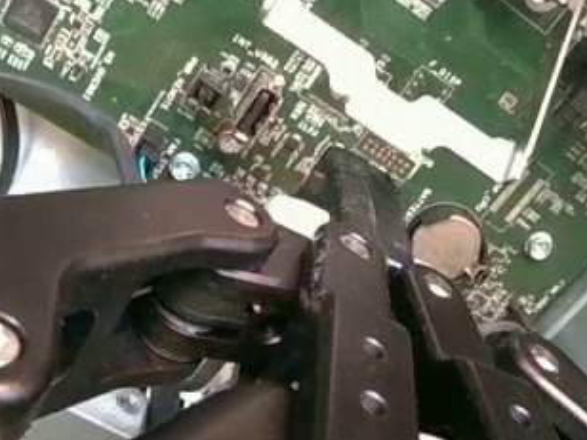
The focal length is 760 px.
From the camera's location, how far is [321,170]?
16.5cm

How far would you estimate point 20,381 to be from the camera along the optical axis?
0.07m

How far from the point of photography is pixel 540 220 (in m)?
0.21

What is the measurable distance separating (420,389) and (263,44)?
0.363 feet

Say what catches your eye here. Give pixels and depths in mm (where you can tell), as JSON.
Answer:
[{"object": "hold-down plate", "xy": [357, 60], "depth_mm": 193}, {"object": "coin battery", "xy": [456, 242], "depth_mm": 210}, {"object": "wire lever", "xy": [555, 73]}]

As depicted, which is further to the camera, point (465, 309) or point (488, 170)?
point (488, 170)

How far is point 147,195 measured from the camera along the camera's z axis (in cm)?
10.6

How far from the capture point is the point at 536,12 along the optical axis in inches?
7.42

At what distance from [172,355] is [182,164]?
100 millimetres

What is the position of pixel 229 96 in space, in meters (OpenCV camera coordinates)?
(-0.016, -0.032, 0.196)

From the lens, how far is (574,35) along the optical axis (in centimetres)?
19.0

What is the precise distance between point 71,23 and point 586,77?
0.415 ft

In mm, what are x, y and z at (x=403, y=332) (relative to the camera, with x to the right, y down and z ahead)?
(15, 15, 102)

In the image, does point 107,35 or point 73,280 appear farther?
point 107,35

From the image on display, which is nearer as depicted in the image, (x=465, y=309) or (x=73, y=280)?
(x=73, y=280)

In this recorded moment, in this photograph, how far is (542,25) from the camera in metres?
0.19

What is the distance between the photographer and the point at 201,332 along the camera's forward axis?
0.366 feet
